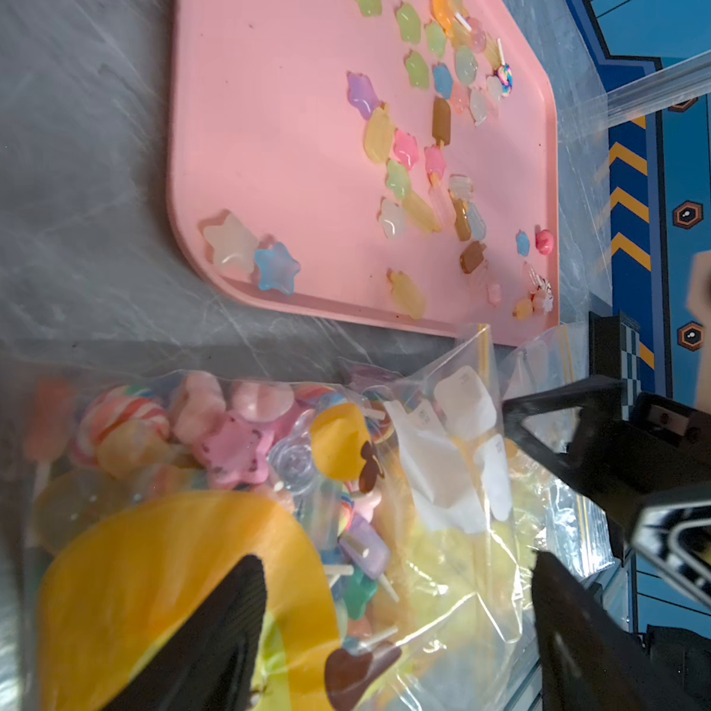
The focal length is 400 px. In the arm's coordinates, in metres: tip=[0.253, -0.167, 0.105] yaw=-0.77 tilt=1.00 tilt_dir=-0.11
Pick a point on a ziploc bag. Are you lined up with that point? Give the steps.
Ziploc bag: pixel (205, 495)
Going straight down, the gripper lands at: (310, 539)
Offset right in the image ≈ -0.024 m
Offset up in the image ≈ 0.015 m
Image right, in the arm's axes = (cos(yaw), sin(yaw)) = (cos(-0.77), sin(-0.77)) = (0.718, -0.696)
Image up, in the arm's axes = (-sin(yaw), cos(yaw)) = (0.696, 0.718)
Move = offset right × image right + offset up × image up = -0.024 × (0.718, -0.696) + 0.015 × (0.696, 0.718) = (-0.007, 0.027) m
Target = tip + move = (0.253, -0.167) + (-0.007, 0.027) = (0.246, -0.140) m
Distance to move = √((-0.007)² + 0.027²) = 0.028 m
Lined up (within 0.02 m)? 0.028 ≥ 0.02, so no
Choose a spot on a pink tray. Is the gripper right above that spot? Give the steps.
Pink tray: pixel (268, 156)
Going straight down, the gripper lands at: (310, 539)
Offset right in the image ≈ 0.016 m, after correcting for the viewing angle (in raw pixels, the point is left of the landing spot)
Offset up in the image ≈ 0.133 m
Image right, in the arm's axes = (cos(yaw), sin(yaw)) = (cos(-0.77), sin(-0.77)) = (0.718, -0.696)
Image up, in the arm's axes = (-sin(yaw), cos(yaw)) = (0.696, 0.718)
Move = offset right × image right + offset up × image up = 0.016 × (0.718, -0.696) + 0.133 × (0.696, 0.718) = (0.104, 0.084) m
Target = tip + move = (0.253, -0.167) + (0.104, 0.084) = (0.357, -0.083) m
Distance to move = √(0.104² + 0.084²) = 0.134 m
Lined up (within 0.02 m)? 0.134 ≥ 0.02, so no
